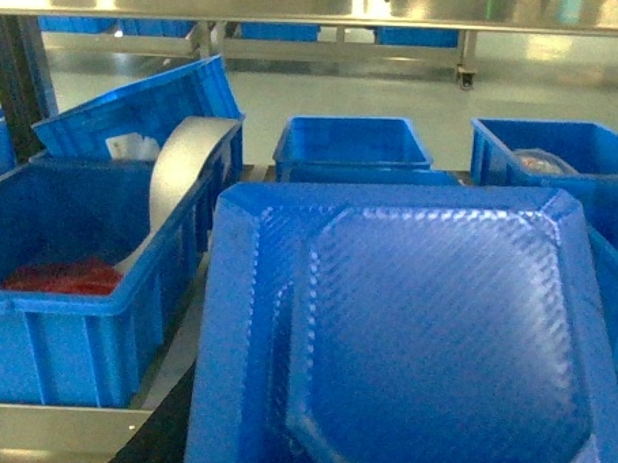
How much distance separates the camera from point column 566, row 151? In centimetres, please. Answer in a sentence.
Point column 566, row 151 has a depth from the camera of 142.7 cm.

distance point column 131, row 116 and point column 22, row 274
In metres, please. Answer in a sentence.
The vector from point column 131, row 116 to point column 22, row 274 has a length of 0.341 m.

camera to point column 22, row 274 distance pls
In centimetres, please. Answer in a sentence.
From the viewpoint of this photo, point column 22, row 274 is 95.3 cm away.

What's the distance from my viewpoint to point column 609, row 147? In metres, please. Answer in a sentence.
From the lens, point column 609, row 147 is about 1.331 m away.

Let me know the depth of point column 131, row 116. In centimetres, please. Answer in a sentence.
Point column 131, row 116 appears at a camera distance of 104.6 cm.

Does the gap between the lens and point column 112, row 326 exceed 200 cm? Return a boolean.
false

